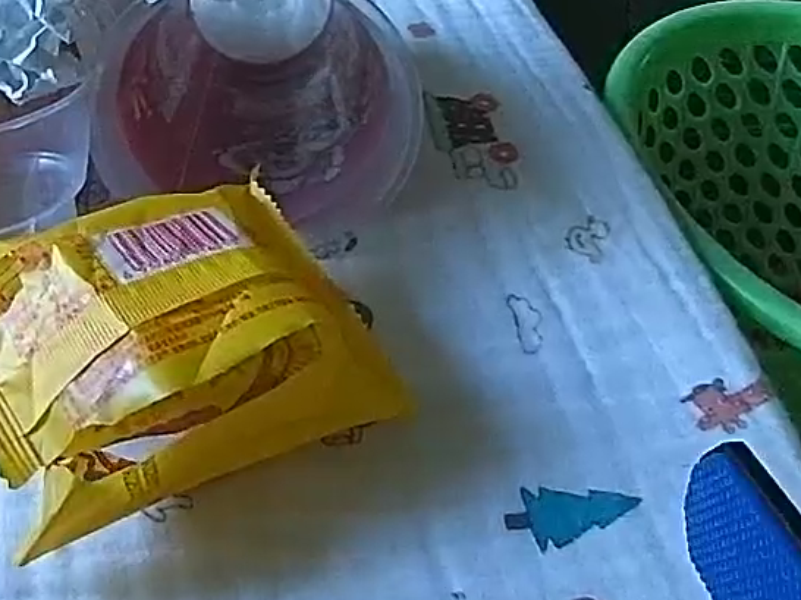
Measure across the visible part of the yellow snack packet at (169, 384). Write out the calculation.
Physical size ≈ 6.7 cm
Edge pixels: (102, 211), (208, 483)
Size in pixels = sqrt((208 - 102)^2 + (483 - 211)^2) = 292 px
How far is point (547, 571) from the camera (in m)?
0.185
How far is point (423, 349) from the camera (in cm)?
23.8
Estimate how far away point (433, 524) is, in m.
0.196
